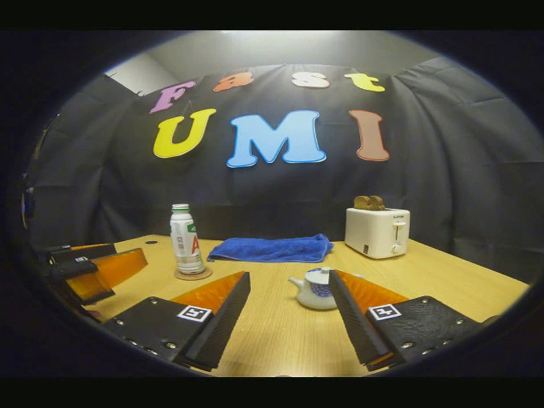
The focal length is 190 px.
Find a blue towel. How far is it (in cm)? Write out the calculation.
Location: (253, 250)
Edge pixels: (210, 253), (332, 247)
Apparent span = √((332 - 210)² + (253 - 247)²) = 122 px
True span ≈ 34.4 cm
Depth = focal length × true span / apparent span = 190 × 34.4 / 122 = 53.6 cm
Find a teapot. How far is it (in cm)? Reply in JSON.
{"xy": [315, 298], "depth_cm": 23.2}
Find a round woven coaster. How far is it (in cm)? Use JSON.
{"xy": [205, 273], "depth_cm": 37.0}
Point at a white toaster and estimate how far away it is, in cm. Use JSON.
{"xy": [376, 228], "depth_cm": 40.4}
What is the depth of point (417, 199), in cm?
55.3
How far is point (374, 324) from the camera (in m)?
0.063
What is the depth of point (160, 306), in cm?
7.4
